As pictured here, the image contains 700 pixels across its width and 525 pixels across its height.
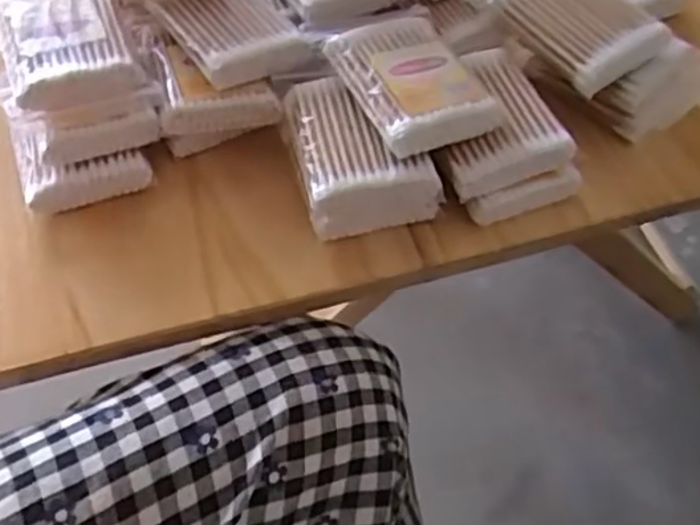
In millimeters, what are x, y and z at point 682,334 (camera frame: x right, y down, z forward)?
(379, 82, 905)

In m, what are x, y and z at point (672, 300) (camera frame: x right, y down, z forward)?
(0.355, 0.041, 0.871)

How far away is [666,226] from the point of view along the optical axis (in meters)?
0.971

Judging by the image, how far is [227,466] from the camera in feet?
0.973

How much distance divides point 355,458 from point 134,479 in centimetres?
8.9

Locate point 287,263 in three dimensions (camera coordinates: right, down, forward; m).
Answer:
(-0.028, 0.000, 0.345)

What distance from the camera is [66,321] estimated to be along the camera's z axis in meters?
0.327

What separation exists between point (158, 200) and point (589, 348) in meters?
0.671

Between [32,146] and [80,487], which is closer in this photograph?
[80,487]

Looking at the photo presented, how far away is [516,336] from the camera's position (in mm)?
927

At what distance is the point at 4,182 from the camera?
36.2 cm

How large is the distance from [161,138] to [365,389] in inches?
5.92

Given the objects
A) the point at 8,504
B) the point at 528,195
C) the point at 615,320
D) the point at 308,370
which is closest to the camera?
the point at 8,504

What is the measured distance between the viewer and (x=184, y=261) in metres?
0.347

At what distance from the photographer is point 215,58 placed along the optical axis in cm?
34.8

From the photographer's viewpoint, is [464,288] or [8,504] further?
[464,288]

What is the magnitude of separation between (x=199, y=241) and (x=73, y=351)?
0.239 ft

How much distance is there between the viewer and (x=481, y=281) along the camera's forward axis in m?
0.935

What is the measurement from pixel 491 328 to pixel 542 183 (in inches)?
23.37

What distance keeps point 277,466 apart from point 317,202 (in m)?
0.109

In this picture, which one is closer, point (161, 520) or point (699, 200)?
point (161, 520)

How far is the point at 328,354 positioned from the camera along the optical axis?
12.94 inches

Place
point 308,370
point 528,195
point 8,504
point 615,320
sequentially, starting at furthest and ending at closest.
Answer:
point 615,320, point 528,195, point 308,370, point 8,504
